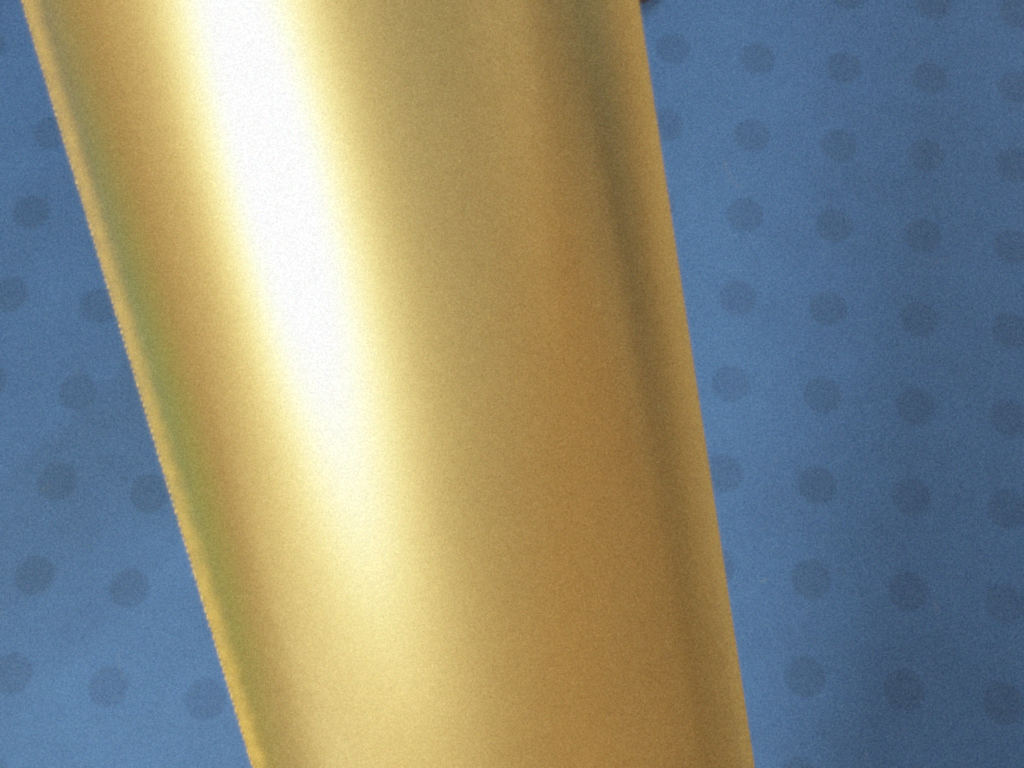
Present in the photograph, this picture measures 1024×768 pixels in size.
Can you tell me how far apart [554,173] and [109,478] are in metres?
0.392

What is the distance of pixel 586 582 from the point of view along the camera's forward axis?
122mm

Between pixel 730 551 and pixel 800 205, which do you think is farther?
pixel 800 205

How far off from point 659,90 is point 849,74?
0.258ft

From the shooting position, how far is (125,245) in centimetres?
11.7

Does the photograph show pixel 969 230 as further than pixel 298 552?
Yes

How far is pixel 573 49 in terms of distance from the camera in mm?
111

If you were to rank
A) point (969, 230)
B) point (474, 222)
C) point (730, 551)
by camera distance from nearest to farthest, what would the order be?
point (474, 222), point (730, 551), point (969, 230)

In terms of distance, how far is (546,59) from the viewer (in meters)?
0.110

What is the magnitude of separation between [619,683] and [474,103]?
0.059m

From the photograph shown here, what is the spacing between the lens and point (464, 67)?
105 mm

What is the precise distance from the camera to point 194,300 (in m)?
0.113

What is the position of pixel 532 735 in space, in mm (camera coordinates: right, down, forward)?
(2, 35, 124)

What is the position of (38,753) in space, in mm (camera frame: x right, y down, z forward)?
(-167, 130, 441)

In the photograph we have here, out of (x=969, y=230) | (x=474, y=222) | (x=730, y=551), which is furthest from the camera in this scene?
(x=969, y=230)

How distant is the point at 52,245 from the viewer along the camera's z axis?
0.494 m

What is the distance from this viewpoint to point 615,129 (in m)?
0.118

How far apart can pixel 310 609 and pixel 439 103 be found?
5.0 centimetres

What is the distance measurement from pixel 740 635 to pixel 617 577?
343 millimetres

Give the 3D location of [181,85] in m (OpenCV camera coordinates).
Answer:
(-0.028, -0.025, 0.105)

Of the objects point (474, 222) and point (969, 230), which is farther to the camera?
point (969, 230)

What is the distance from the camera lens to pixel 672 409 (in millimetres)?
129
